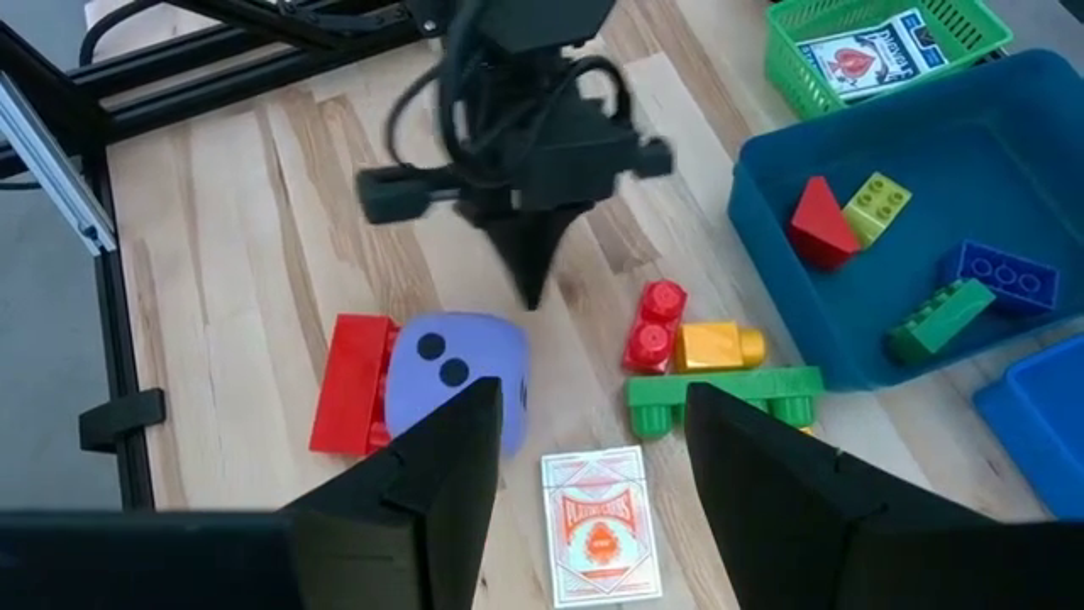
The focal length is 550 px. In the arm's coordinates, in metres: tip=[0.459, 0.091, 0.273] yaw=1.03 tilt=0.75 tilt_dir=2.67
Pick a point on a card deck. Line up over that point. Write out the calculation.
Card deck: at (603, 558)
Going straight down, the gripper lands at: (583, 491)
Offset right in the picture ≈ 0.011 m
Offset up in the picture ≈ -0.040 m
Picture right, in the arm's axes = (cos(yaw), sin(yaw)) = (cos(1.03), sin(1.03)) = (0.515, 0.857)
Picture up, in the arm's axes = (-sin(yaw), cos(yaw)) = (-0.857, 0.515)
Move = offset right × picture right + offset up × picture up = 0.011 × (0.515, 0.857) + (-0.040) × (-0.857, 0.515) = (0.040, -0.011) m
New position = tip + move = (0.459, 0.091) + (0.040, -0.011) = (0.499, 0.080) m
Distance to move = √(0.040² + (-0.011)²) = 0.041 m
Already lined up (within 0.02 m)? 0.041 ≥ 0.02, so no
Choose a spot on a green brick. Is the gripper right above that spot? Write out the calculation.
Green brick: at (927, 329)
Going straight down, the gripper lands at: (583, 491)
Offset right in the picture ≈ 0.233 m
Offset up in the picture ≈ 0.100 m
Picture right, in the arm's axes = (cos(yaw), sin(yaw)) = (cos(1.03), sin(1.03)) = (0.515, 0.857)
Picture up, in the arm's axes = (-sin(yaw), cos(yaw)) = (-0.857, 0.515)
Move = offset right × picture right + offset up × picture up = 0.233 × (0.515, 0.857) + 0.100 × (-0.857, 0.515) = (0.034, 0.251) m
New position = tip + move = (0.459, 0.091) + (0.034, 0.251) = (0.493, 0.342) m
Distance to move = √(0.034² + 0.251²) = 0.253 m
Lined up (within 0.02 m)? 0.253 ≥ 0.02, so no
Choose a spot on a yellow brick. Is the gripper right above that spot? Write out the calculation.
Yellow brick: at (720, 346)
Going straight down, the gripper lands at: (583, 491)
Offset right in the picture ≈ 0.094 m
Offset up in the picture ≈ 0.090 m
Picture right, in the arm's axes = (cos(yaw), sin(yaw)) = (cos(1.03), sin(1.03)) = (0.515, 0.857)
Picture up, in the arm's axes = (-sin(yaw), cos(yaw)) = (-0.857, 0.515)
Move = offset right × picture right + offset up × picture up = 0.094 × (0.515, 0.857) + 0.090 × (-0.857, 0.515) = (-0.029, 0.127) m
New position = tip + move = (0.459, 0.091) + (-0.029, 0.127) = (0.430, 0.218) m
Distance to move = √((-0.029)² + 0.127²) = 0.130 m
Lined up (within 0.02 m)? 0.130 ≥ 0.02, so no
